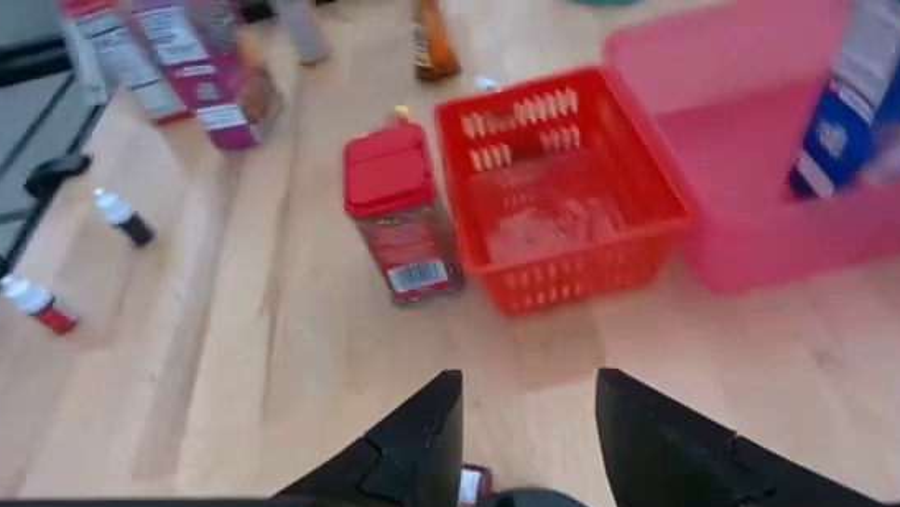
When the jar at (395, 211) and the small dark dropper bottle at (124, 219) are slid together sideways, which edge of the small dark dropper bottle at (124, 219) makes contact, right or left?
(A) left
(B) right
(B) right
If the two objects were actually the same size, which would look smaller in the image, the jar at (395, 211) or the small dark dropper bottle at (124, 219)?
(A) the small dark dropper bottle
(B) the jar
(A) the small dark dropper bottle
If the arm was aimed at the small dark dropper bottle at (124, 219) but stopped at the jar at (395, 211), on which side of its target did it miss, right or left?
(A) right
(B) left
(A) right
